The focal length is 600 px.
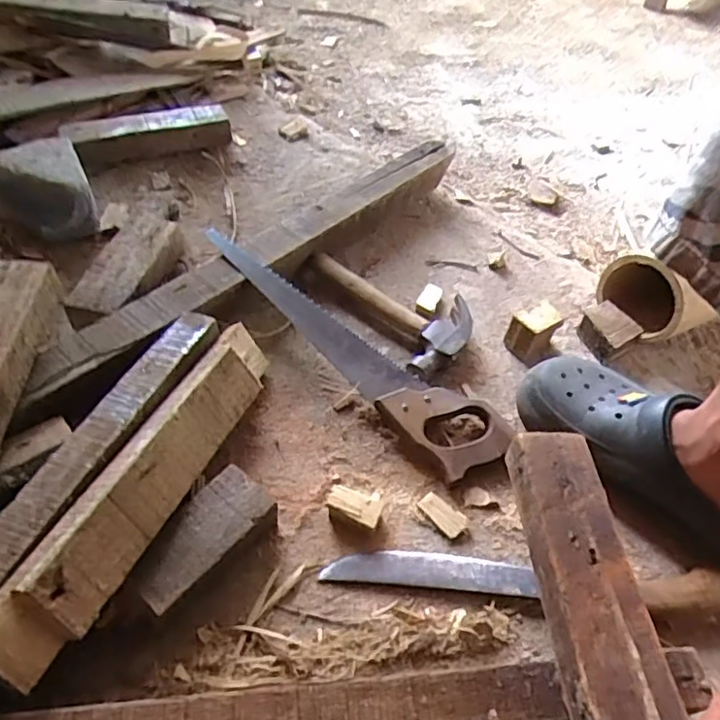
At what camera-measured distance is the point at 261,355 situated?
65.0cm

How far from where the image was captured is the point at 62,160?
732mm

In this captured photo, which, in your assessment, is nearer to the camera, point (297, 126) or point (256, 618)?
point (256, 618)

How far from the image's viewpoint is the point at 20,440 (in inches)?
21.01

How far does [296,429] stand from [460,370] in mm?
207

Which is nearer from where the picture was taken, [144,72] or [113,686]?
[113,686]

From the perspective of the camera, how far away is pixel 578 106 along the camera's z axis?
131.4 cm

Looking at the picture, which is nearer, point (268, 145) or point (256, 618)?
point (256, 618)

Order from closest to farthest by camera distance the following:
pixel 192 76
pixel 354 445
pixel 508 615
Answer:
pixel 508 615 → pixel 354 445 → pixel 192 76

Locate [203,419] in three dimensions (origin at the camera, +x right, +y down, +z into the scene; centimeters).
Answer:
(-14.1, 5.4, 54.3)

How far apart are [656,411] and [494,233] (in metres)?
0.418

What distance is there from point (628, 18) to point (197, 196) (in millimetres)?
1686

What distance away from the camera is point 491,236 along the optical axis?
891mm

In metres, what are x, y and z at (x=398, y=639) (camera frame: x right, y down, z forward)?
(0.031, 0.228, 0.492)

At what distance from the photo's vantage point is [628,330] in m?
0.718

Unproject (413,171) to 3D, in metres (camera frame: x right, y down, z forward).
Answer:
(0.076, -0.266, 0.853)

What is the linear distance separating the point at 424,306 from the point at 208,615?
1.406 ft

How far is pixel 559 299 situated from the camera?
31.61 inches

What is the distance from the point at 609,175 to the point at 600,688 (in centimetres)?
97.0

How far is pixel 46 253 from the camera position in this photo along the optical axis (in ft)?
2.379

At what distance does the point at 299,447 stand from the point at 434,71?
3.537 ft

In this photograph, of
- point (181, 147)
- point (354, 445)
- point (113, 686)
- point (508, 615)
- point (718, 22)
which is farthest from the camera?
point (718, 22)

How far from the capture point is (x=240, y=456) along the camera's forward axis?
58.6cm
